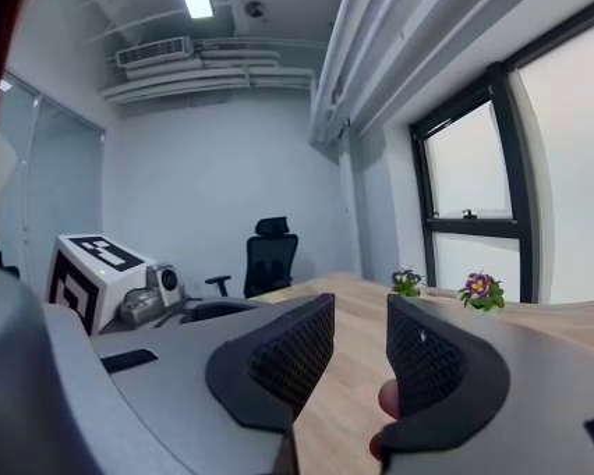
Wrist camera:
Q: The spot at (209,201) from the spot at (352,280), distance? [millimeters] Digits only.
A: 2129
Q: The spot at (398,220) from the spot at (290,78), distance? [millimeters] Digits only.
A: 2158
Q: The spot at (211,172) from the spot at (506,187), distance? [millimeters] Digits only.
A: 2915
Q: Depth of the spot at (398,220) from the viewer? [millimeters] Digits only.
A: 1552
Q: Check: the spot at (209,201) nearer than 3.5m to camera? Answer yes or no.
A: yes
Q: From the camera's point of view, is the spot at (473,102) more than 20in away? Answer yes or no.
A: yes
